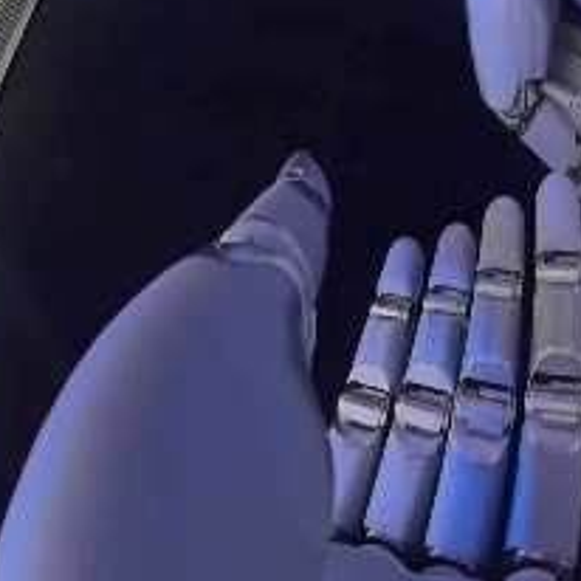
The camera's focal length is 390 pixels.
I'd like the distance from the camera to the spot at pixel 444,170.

About 22.4 inches

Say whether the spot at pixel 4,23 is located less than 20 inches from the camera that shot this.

No

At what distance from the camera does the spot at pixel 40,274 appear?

About 31.2 inches

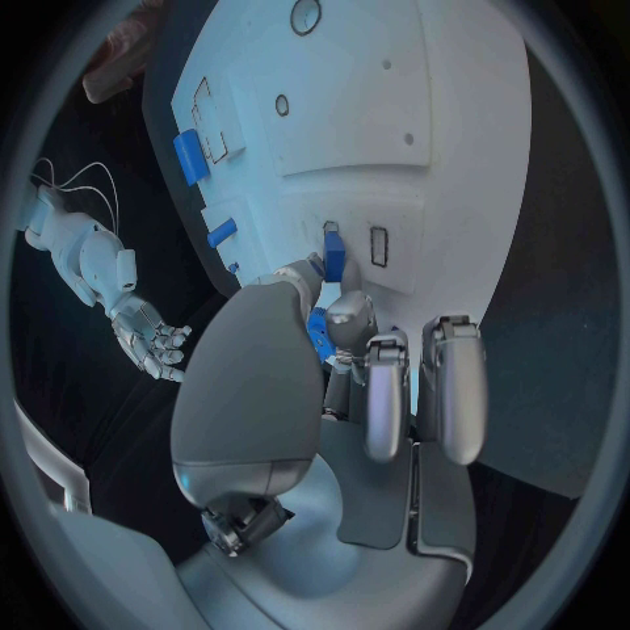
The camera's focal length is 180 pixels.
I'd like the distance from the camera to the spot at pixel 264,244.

About 8.1 inches

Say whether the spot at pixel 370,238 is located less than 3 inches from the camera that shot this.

No

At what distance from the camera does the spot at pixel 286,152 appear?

About 4.3 inches

